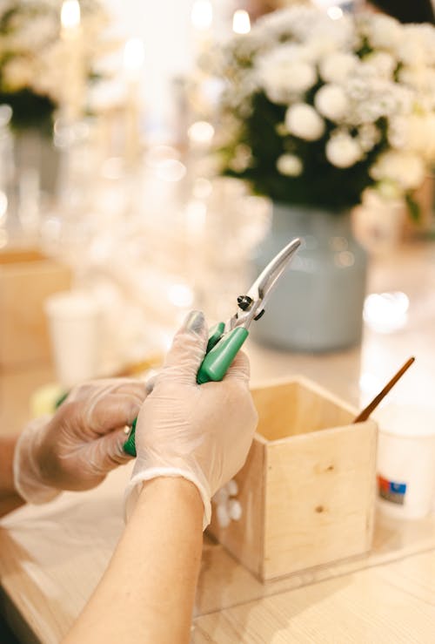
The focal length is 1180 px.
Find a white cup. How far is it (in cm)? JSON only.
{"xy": [75, 335], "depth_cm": 139.5}
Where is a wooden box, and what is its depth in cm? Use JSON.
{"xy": [303, 484], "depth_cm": 91.4}
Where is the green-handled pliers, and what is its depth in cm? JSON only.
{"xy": [235, 327], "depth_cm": 91.4}
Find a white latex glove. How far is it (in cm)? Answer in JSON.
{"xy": [193, 421], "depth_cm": 85.2}
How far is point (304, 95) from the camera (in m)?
1.349
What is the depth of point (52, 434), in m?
0.987
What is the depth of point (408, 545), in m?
0.978
